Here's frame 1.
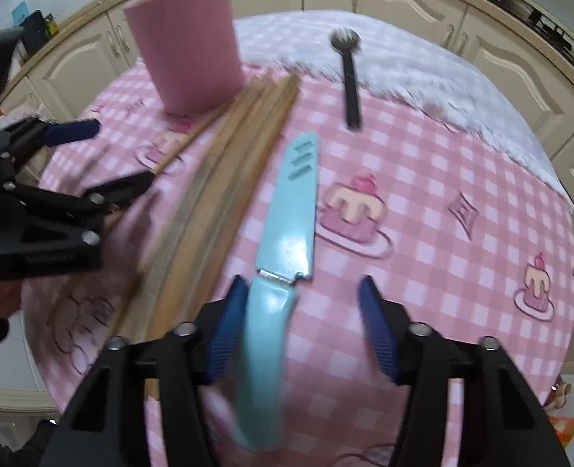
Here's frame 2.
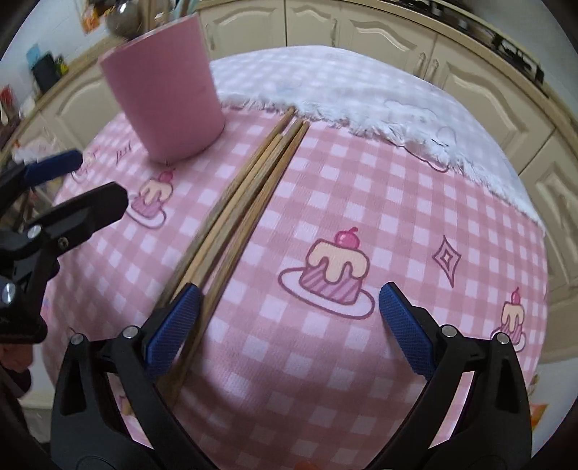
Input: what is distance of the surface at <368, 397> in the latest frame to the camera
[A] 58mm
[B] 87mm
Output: B
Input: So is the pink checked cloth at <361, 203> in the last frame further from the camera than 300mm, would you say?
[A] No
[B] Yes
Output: A
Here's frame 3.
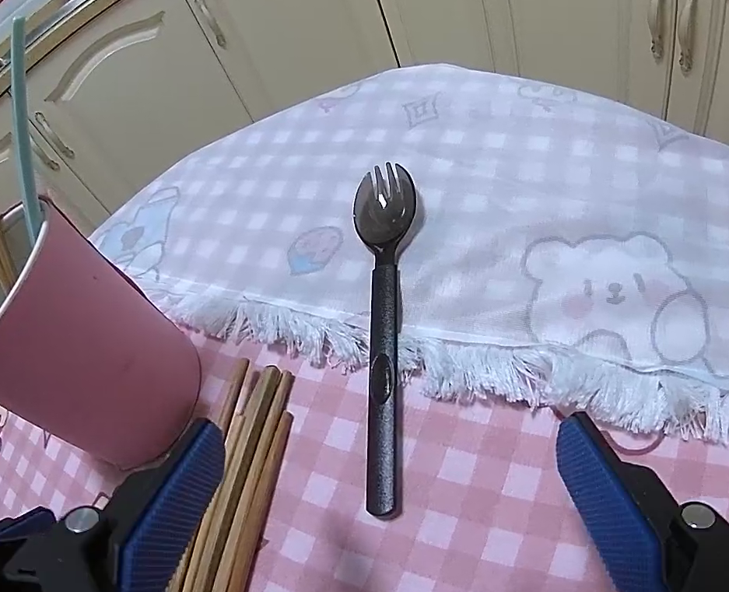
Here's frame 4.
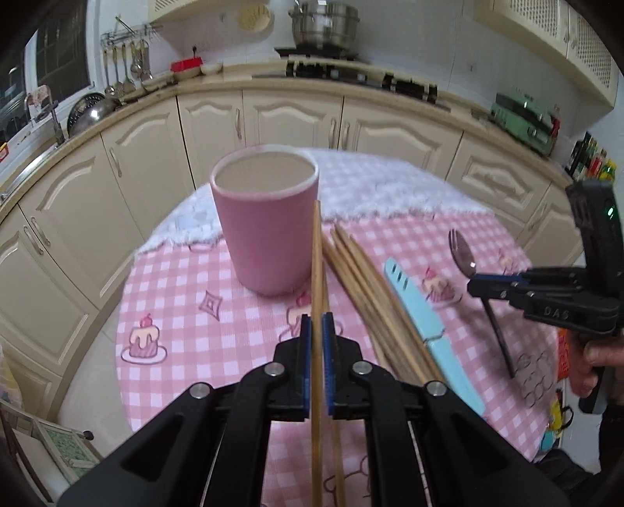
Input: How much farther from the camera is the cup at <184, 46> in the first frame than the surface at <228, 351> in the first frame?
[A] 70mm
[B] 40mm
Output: B
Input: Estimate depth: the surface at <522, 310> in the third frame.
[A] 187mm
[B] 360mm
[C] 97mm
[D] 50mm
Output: A
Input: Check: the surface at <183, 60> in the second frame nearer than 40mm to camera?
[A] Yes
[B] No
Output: B
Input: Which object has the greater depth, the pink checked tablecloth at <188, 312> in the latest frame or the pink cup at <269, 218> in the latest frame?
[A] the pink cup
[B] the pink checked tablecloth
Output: B
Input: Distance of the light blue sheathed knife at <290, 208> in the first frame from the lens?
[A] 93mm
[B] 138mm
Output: B
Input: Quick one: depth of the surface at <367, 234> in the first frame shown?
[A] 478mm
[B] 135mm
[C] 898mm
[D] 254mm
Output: B
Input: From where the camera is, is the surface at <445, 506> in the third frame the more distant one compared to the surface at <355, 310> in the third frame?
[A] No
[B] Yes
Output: A
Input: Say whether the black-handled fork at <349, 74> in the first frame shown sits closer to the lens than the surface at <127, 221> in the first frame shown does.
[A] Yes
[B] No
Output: B
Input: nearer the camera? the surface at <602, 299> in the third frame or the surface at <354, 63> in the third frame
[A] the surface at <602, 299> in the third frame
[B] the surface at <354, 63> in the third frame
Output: A
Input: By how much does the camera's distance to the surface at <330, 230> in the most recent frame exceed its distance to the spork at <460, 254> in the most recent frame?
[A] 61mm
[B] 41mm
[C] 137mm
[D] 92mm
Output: D
